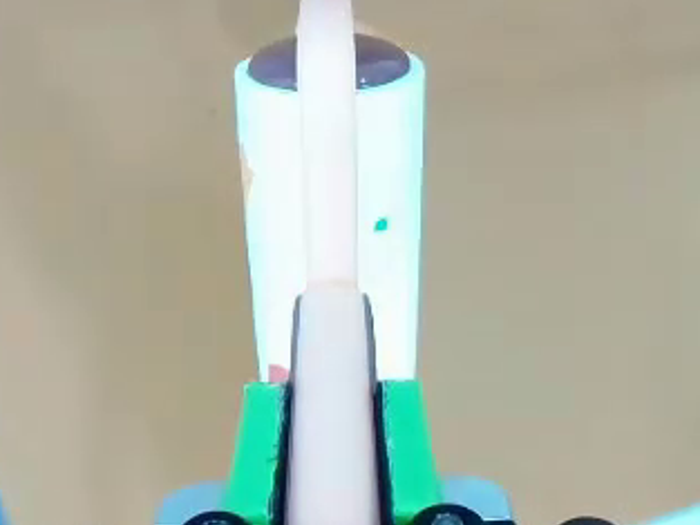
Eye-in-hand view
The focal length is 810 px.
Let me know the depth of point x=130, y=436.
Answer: 48.9 cm.
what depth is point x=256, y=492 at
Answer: 10.8 cm.
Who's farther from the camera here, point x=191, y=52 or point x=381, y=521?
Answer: Point x=191, y=52.
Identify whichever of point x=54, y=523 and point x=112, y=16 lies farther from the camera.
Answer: Point x=54, y=523.
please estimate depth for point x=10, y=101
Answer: 42.2 cm.
